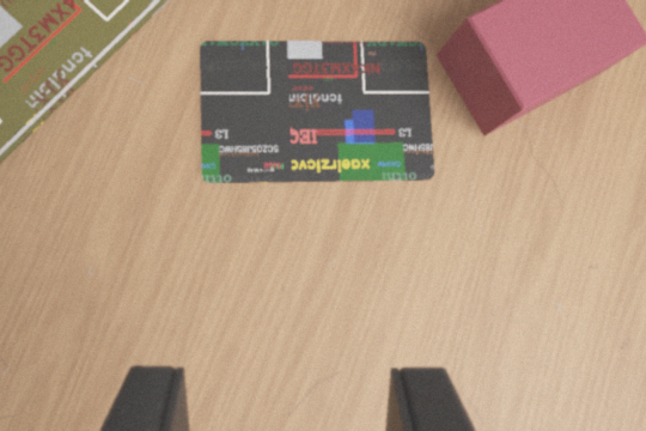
[INFO] the card @ <315, 111> L/R of the jaws: right
[INFO] the block @ <535, 53> L/R of the jaws: right
[INFO] the spot at pixel <415, 319> L/R of the jaws: right
[INFO] the spot at pixel <371, 188> L/R of the jaws: right
[INFO] end effector to the block @ <535, 53> axial (millimetres): 146
